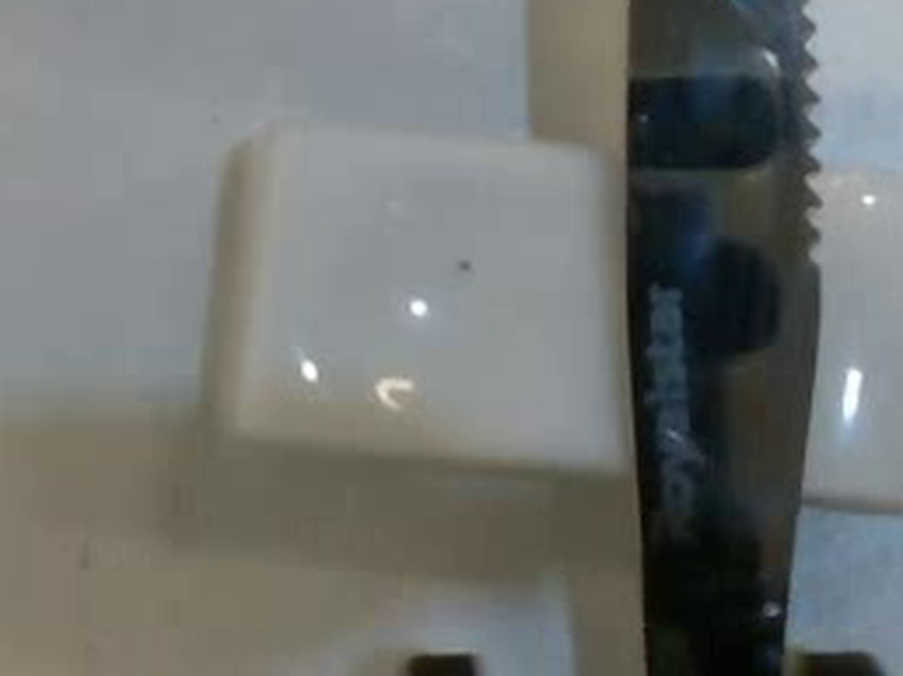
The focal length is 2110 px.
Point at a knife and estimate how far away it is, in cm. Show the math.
Position in the image: (726, 299)
Opposite edges: (631, 334), (813, 334)
Size in the image = 813 − 631 = 182 px
True size ≈ 1.6 cm
Depth = focal length × true size / size in the image = 2110 × 1.6 / 182 = 18.5 cm
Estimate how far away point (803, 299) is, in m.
0.20
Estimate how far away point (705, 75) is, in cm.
19.1
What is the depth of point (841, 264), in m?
0.20
